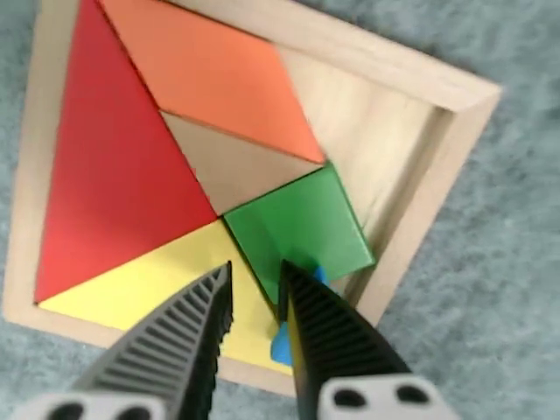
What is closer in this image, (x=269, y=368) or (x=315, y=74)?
(x=315, y=74)

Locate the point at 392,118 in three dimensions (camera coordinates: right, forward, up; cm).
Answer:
(2.9, 9.7, 2.1)

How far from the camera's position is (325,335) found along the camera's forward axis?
9.0cm

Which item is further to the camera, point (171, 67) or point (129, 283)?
point (129, 283)

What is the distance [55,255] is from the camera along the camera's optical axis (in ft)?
0.37

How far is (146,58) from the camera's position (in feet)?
0.29

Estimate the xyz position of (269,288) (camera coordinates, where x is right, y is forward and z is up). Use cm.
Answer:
(0.0, 11.7, -2.4)

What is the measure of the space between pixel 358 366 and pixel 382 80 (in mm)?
62

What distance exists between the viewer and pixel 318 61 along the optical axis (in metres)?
0.09

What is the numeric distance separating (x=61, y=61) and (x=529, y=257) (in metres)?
0.14

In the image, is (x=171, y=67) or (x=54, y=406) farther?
(x=171, y=67)

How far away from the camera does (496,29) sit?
0.09 metres

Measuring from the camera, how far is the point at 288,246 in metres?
0.11

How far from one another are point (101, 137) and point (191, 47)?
0.03 meters

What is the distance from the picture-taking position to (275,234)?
0.11 m

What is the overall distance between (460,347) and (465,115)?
3.40 inches

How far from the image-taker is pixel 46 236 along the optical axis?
0.358 feet

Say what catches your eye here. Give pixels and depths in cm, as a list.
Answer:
- green square (302,227): 10.8 cm
- yellow triangle (150,280): 11.6 cm
- tan triangle (228,167): 10.1 cm
- large red triangle (106,175): 10.1 cm
- orange parallelogram (211,71): 9.1 cm
